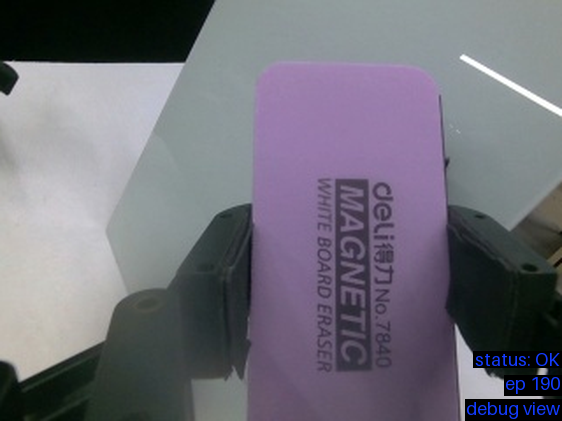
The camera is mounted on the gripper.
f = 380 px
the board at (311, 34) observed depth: 180mm
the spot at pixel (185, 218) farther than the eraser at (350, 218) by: 160mm
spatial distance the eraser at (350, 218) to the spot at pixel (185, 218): 176mm
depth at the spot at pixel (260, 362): 79mm
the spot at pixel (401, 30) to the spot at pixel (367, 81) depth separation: 61mm
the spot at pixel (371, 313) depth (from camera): 78mm
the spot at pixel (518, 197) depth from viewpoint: 112mm
